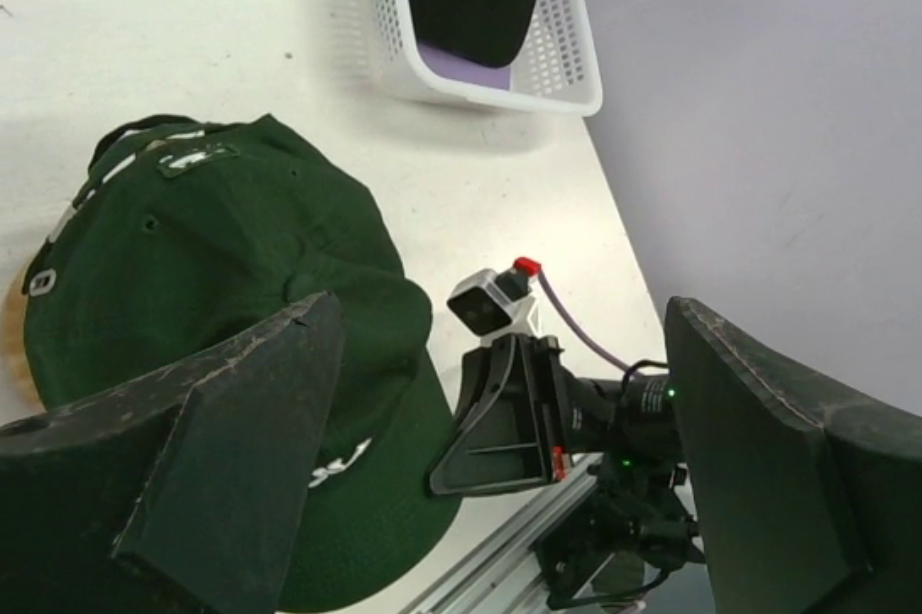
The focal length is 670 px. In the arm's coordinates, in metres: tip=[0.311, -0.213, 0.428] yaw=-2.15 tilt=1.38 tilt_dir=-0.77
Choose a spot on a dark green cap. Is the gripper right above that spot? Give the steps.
Dark green cap: at (202, 225)
Where the gripper would land: (73, 448)
Error right in the image: about -0.018 m, after correcting for the viewing angle (in raw pixels, the point is right of the landing spot)
Error up in the image: about 0.073 m
Image right, in the arm's axes = (cos(yaw), sin(yaw)) = (cos(-2.15), sin(-2.15)) = (-0.547, -0.837)
Image up, in the arm's axes = (-sin(yaw), cos(yaw)) = (0.837, -0.547)
Move = error right * image right + error up * image up = -0.018 * (-0.547, -0.837) + 0.073 * (0.837, -0.547) = (0.071, -0.025) m
New position = tip + move = (0.311, -0.213) + (0.071, -0.025) = (0.382, -0.238) m
Length of the move = sqrt(0.071^2 + (-0.025)^2) = 0.075 m
Lined up (within 0.02 m)? 0.075 >= 0.02, so no
